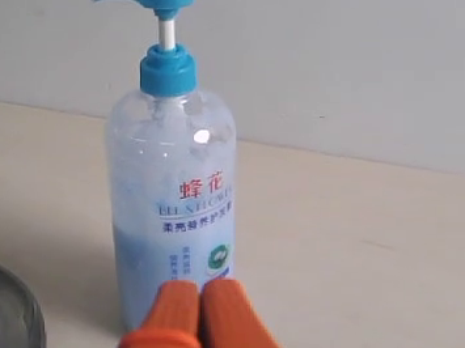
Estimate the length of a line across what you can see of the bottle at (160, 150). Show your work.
True span ~ 8.2 cm
Edge pixels: (108, 156), (234, 144)
Span in the image = sqrt((234 - 108)**2 + (156 - 144)**2) = 127 px
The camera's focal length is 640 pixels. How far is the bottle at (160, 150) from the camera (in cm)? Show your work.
Depth = focal length * true span / span in the image = 640 * 8.2 / 127 = 41.3 cm
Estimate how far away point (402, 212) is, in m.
0.610
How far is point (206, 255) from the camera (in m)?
0.433
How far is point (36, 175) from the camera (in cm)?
67.9
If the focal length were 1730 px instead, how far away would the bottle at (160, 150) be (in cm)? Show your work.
Depth = focal length * true span / span in the image = 1730 * 8.2 / 127 = 111.7 cm
